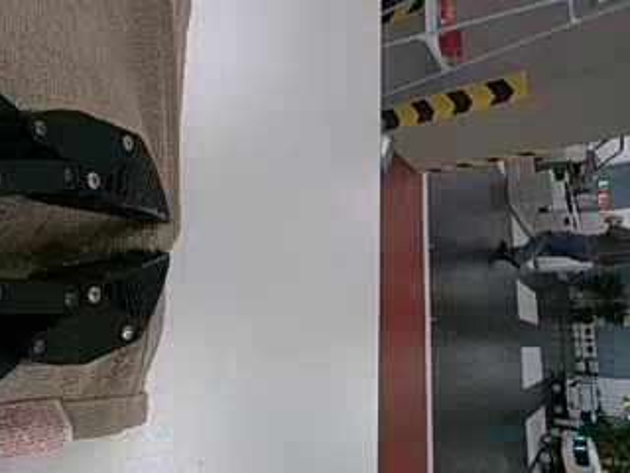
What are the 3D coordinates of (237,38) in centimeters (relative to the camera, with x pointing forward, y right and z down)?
(29.8, -5.5, -13.9)

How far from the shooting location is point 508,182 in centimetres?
633.9

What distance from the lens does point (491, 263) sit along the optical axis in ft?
15.882

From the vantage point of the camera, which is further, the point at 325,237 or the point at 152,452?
the point at 325,237

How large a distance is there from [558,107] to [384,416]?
180.5cm

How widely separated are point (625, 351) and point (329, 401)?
15.443 meters

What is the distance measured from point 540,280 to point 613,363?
6796mm

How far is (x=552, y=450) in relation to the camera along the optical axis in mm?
6195

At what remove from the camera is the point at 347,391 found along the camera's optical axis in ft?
1.198

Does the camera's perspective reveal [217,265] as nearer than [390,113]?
Yes

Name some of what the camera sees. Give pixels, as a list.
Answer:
- pale tag (28, 430)

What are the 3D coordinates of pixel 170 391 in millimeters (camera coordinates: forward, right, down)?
(225, -76, 82)

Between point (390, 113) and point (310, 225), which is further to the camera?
point (390, 113)

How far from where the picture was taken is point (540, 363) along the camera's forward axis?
7.114m

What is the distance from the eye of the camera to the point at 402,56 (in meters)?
2.279

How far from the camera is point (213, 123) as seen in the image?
0.893 feet

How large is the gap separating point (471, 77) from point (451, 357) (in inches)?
85.06

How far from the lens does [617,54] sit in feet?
5.710
